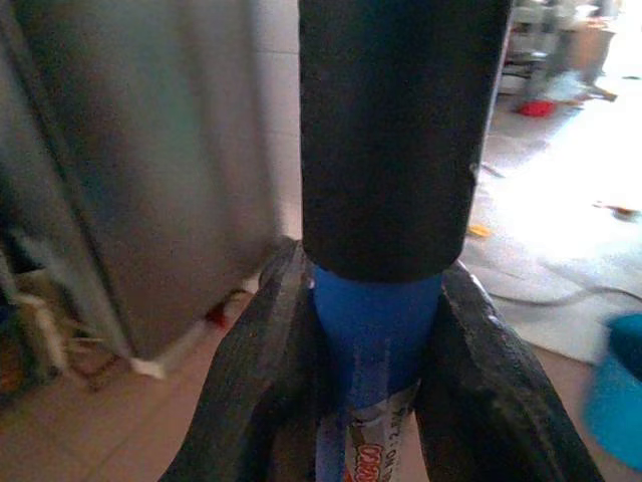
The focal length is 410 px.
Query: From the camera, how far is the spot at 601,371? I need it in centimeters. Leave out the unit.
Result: 87.8
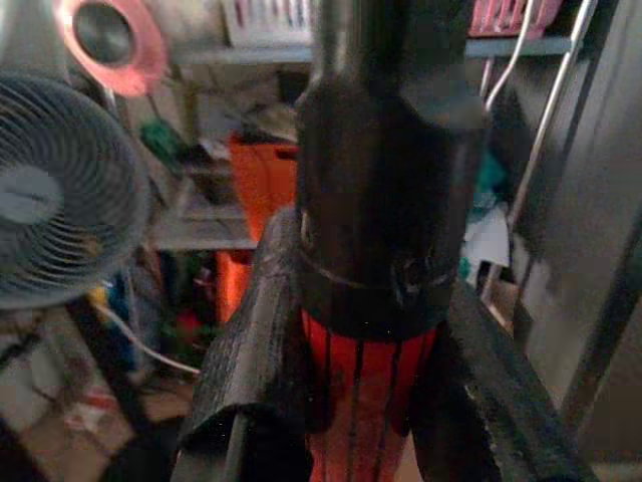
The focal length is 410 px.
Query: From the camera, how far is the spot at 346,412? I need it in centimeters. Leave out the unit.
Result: 6.7
